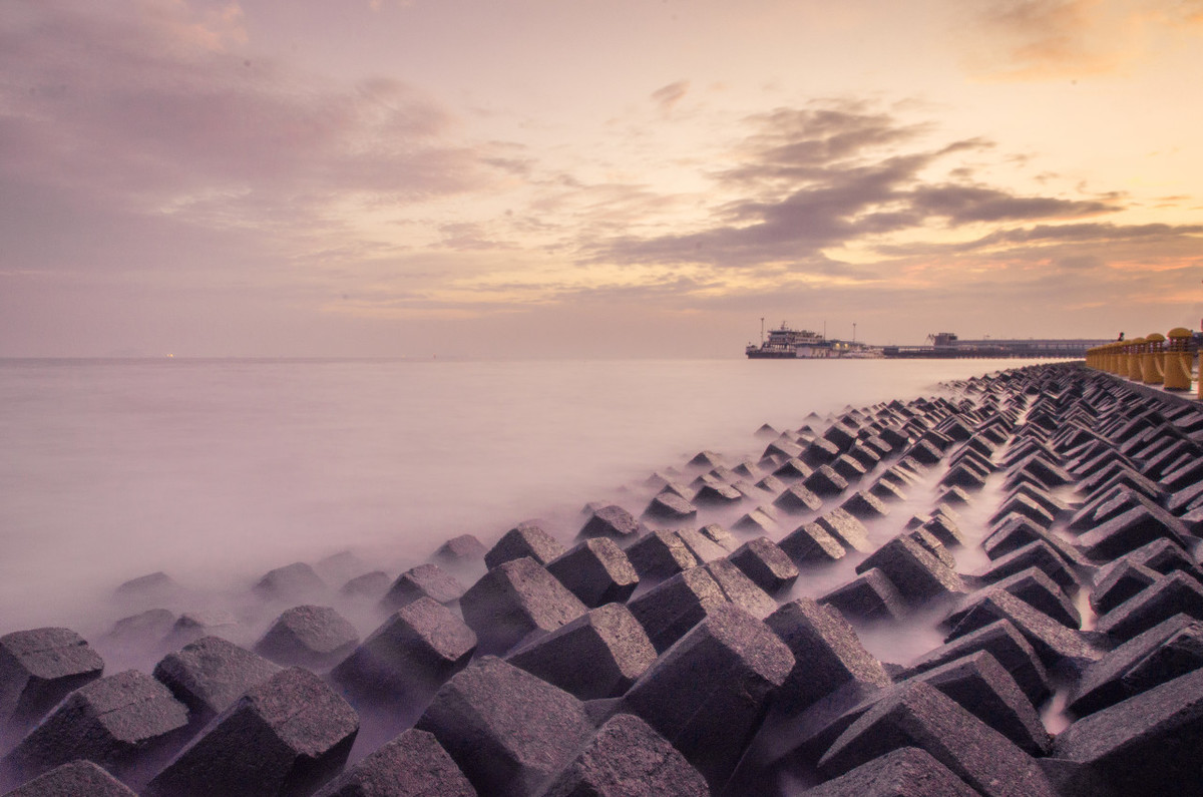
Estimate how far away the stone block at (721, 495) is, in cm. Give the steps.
Opposite edges: (695, 495), (742, 495)
Real span ~ 35.5 cm
Span in the image = 742 - 695 = 47 px
Focal length ~ 680 px
Distance = focal length * real span / span in the image = 680 * 35.5 / 47 = 513.6 cm
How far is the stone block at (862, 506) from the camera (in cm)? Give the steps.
Opposite edges: (841, 506), (886, 506)
Real span ~ 30.0 cm
Span in the image = 886 - 841 = 45 px
Distance = focal length * real span / span in the image = 680 * 30.0 / 45 = 453.3 cm
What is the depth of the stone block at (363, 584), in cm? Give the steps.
Opposite edges: (342, 586), (389, 586)
Real span ~ 23.9 cm
Span in the image = 389 - 342 = 47 px
Distance = focal length * real span / span in the image = 680 * 23.9 / 47 = 345.8 cm
